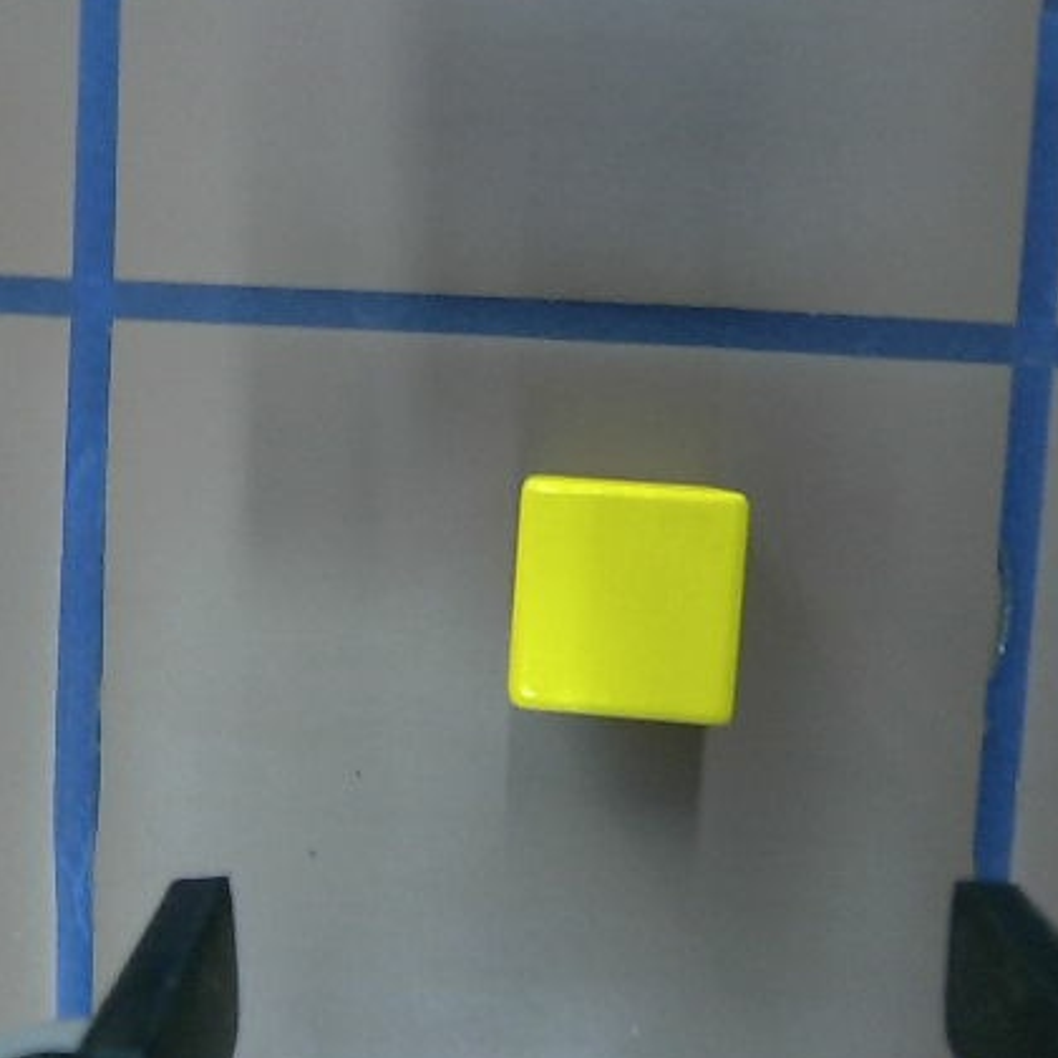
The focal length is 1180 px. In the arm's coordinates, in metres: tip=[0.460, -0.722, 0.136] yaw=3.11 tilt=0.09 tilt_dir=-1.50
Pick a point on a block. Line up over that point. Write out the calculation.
Block: at (628, 568)
Where the gripper would land: (551, 652)
Offset right in the image ≈ 0.016 m
Offset up in the image ≈ 0.020 m
Image right, in the arm's axes = (cos(yaw), sin(yaw)) = (cos(3.11), sin(3.11)) = (-1.000, 0.032)
Image up, in the arm's axes = (-sin(yaw), cos(yaw)) = (-0.032, -1.000)
Move = offset right * image right + offset up * image up = 0.016 * (-1.000, 0.032) + 0.020 * (-0.032, -1.000) = (-0.017, -0.019) m
Target = tip + move = (0.460, -0.722) + (-0.017, -0.019) = (0.443, -0.741) m
Distance to move = sqrt((-0.017)^2 + (-0.019)^2) = 0.025 m
Lined up already (within 0.02 m)? 0.025 >= 0.02, so no
